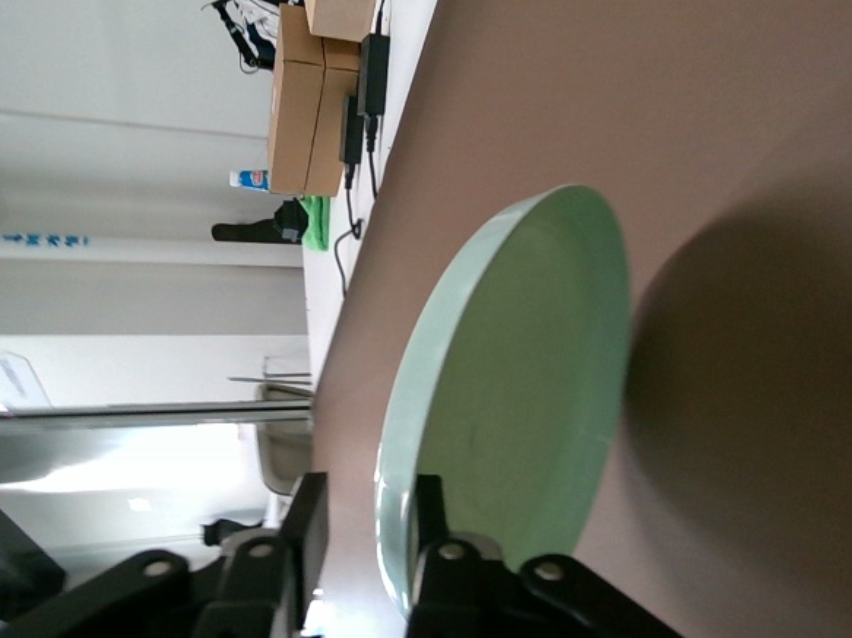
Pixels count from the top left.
(1) Which way is the pale green plate near (x=504, y=403) from the gripper, left or right?
A: right
B: left
Solution: A
(2) How far should the fingers shift up or down, in the wrist frame, to be in line with the pale green plate near (x=504, y=403)? Measure in inches.
Solution: up by 0.8 in
(3) In the approach direction, what's the distance between the fingertips and the pale green plate near (x=504, y=403)?
A: 0.8 in
B: 1.6 in
C: 0.4 in
Solution: B
